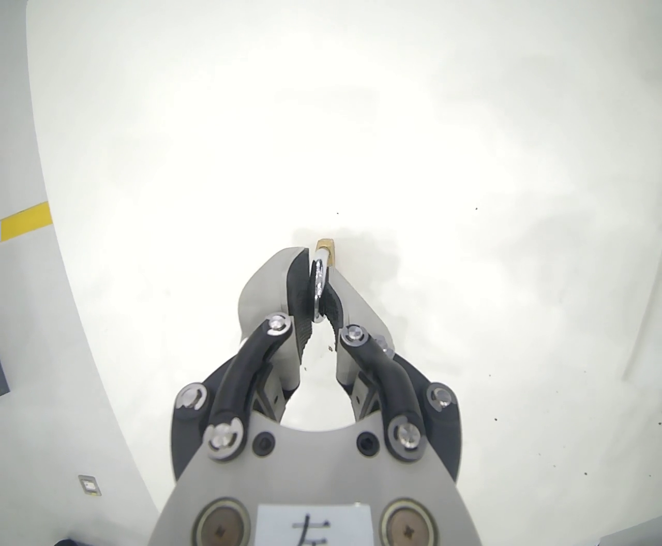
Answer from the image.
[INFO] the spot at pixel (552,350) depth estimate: 0.163 m.
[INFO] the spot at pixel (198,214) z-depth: 0.172 m.
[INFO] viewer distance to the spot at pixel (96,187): 0.176 m.
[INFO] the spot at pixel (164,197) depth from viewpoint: 0.173 m.
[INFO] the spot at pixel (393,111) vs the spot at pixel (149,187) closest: The spot at pixel (393,111).
